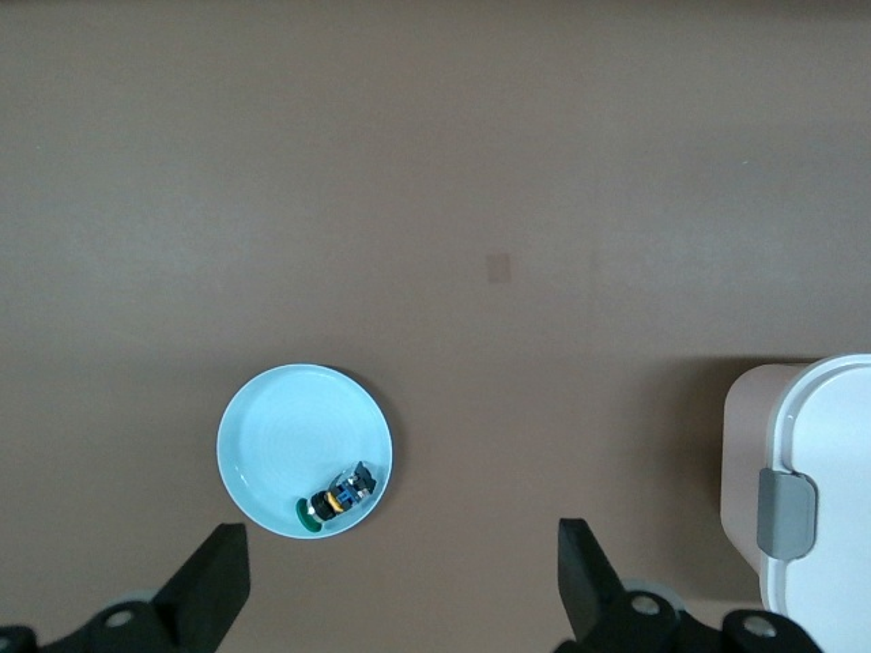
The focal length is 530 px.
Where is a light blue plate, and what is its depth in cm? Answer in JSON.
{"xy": [301, 422], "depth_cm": 56.0}
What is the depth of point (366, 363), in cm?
55.4
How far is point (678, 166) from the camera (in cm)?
52.3
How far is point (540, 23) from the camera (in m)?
0.52
